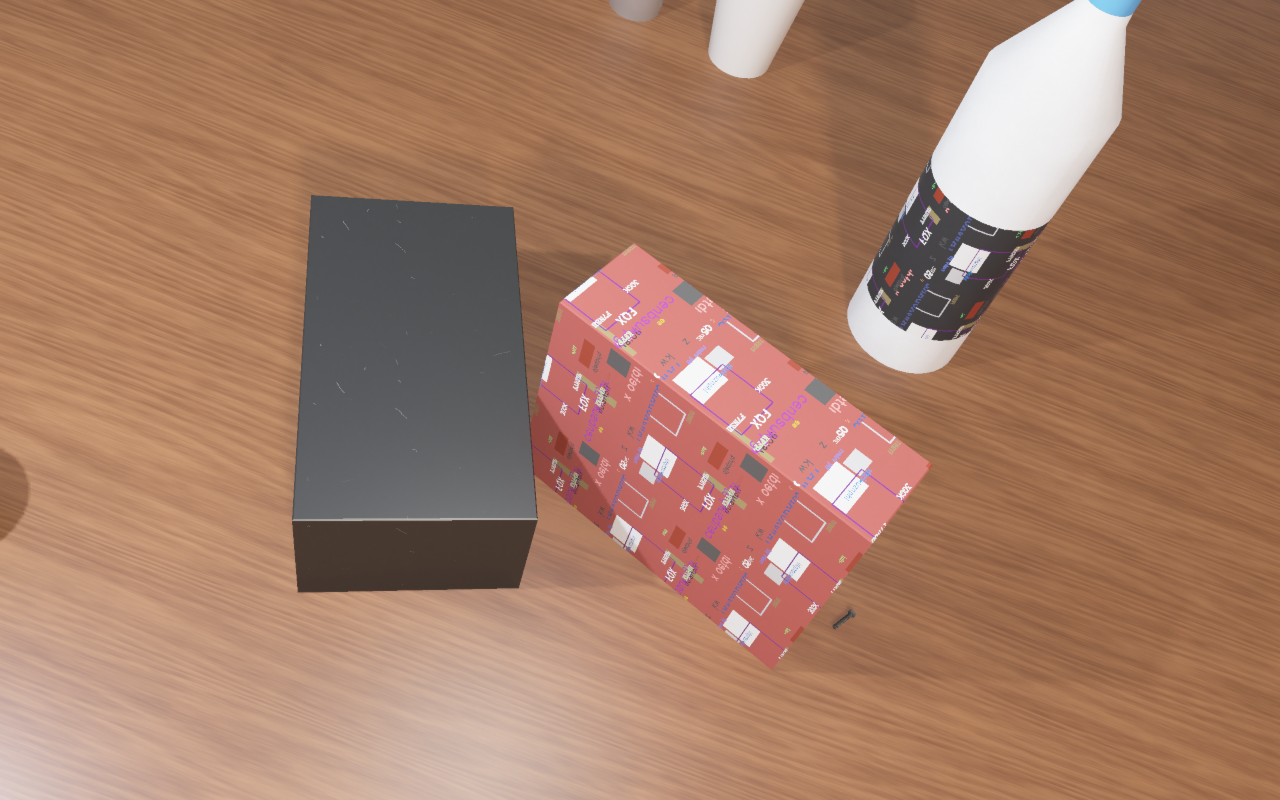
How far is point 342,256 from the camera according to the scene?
0.68 m

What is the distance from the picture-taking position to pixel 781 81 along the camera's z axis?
1009 millimetres

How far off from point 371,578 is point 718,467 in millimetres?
210

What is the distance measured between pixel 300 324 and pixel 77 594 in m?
0.22

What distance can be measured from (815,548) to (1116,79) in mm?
326

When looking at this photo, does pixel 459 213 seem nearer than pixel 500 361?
No

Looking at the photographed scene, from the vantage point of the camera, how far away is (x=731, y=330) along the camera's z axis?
60.6 cm

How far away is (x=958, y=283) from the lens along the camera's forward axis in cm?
75.9

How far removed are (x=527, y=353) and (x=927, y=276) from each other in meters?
0.28

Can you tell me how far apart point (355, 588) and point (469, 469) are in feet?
0.34

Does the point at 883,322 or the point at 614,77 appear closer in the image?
the point at 883,322

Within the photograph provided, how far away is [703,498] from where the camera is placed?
61.6 cm

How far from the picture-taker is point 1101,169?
1.03m

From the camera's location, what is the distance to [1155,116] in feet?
3.61

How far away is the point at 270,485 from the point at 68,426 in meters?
0.12

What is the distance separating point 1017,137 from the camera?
2.179 feet

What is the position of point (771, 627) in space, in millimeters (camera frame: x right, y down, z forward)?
(76, 131, 649)

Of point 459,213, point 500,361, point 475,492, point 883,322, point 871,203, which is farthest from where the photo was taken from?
point 871,203

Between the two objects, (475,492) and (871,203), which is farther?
(871,203)

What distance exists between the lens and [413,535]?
603 millimetres

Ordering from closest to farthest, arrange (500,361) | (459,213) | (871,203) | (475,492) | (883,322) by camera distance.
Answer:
1. (475,492)
2. (500,361)
3. (459,213)
4. (883,322)
5. (871,203)

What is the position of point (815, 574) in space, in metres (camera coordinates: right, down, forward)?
(0.092, 0.092, 0.592)

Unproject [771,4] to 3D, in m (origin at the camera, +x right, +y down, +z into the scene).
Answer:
(0.108, -0.325, 0.927)
